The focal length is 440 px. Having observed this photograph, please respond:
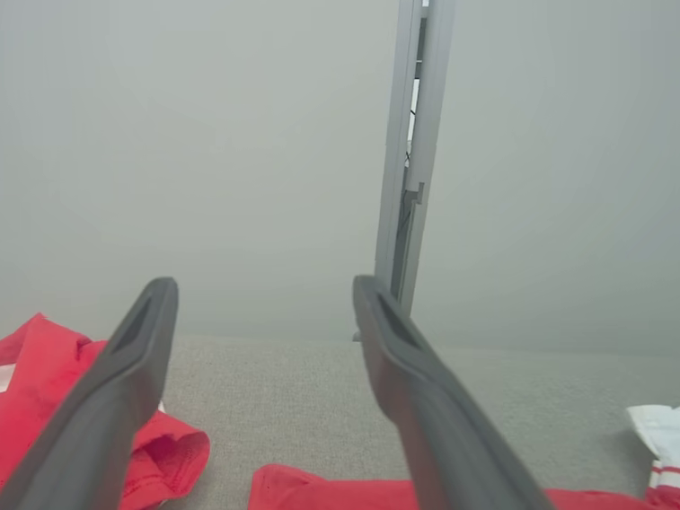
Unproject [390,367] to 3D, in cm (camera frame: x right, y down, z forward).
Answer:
(0.9, 2.1, 8.6)

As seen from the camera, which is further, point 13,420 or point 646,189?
point 646,189

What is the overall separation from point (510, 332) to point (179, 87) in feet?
2.285

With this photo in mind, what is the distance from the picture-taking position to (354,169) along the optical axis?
28.13 inches

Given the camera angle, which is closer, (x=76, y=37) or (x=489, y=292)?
(x=76, y=37)

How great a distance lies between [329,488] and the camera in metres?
0.281

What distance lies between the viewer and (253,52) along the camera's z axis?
64.8 cm

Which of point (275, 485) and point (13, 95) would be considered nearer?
point (275, 485)

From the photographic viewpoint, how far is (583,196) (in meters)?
0.762

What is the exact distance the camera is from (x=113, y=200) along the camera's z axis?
0.700 m

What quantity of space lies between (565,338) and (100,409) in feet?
2.926

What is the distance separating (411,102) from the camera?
2.293 ft

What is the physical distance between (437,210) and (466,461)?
2.317 feet

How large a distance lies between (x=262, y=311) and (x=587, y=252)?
0.552 metres

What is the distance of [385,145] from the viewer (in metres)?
0.706

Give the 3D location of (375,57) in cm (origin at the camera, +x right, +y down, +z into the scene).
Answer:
(5.1, -29.2, 66.7)

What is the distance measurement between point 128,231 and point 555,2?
0.743 metres

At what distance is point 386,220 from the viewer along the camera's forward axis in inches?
29.23

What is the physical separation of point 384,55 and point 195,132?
0.309 metres

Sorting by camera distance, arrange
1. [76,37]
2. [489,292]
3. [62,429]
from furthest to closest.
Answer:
[489,292]
[76,37]
[62,429]

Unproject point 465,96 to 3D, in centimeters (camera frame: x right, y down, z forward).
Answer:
(18.9, -24.2, 70.4)

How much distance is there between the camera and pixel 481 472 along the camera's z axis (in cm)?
6.6

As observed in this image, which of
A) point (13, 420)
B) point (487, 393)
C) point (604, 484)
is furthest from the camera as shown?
point (487, 393)
